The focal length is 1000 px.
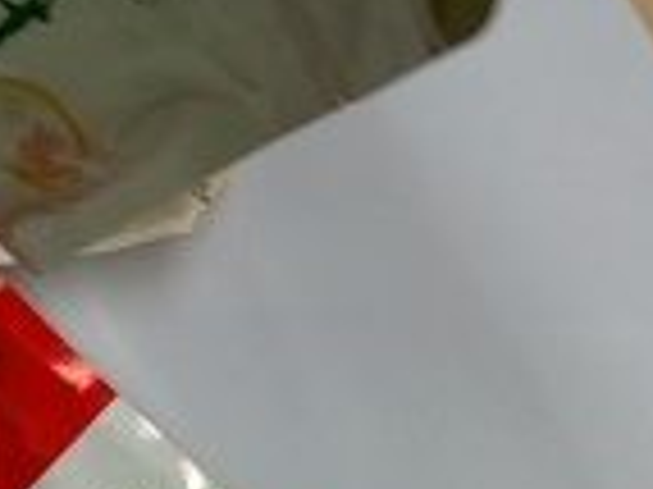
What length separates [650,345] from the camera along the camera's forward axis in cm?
38.8

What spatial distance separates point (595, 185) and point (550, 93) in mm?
45

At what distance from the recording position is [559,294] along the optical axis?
0.382 metres

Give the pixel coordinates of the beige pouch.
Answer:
[93,2]

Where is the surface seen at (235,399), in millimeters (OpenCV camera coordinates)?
(-29, 49, 309)

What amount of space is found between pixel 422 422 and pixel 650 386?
0.334 feet

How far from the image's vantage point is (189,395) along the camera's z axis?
304 millimetres

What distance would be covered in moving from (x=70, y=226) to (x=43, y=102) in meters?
0.037

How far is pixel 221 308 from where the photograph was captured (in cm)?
32.2

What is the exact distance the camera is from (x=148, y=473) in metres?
0.282

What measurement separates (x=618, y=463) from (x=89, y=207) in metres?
0.224

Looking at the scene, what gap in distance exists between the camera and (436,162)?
38.7 centimetres

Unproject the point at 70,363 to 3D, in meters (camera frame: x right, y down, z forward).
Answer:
(-0.074, 0.035, 0.284)

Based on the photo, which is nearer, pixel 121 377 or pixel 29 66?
pixel 29 66

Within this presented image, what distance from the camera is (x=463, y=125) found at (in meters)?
0.402

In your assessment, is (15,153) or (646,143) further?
(646,143)

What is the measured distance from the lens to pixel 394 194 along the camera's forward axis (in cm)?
37.2
